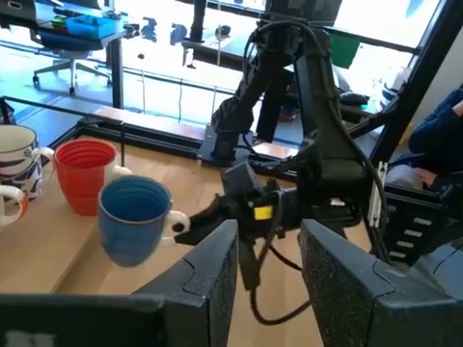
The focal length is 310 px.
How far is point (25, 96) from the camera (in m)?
2.607
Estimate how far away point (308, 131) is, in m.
0.397
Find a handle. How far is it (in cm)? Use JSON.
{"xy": [8, 192], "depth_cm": 40.3}
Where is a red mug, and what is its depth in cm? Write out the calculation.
Pixel: (87, 168)
Endpoints: (62, 190), (117, 155)
Size in the image = sqrt((117 - 62)^2 + (190 - 155)^2) = 65 px
Actual size ≈ 10.0 cm
Depth = focal length * actual size / size in the image = 310 * 10.0 / 65 = 47.7 cm
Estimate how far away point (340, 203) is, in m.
0.402
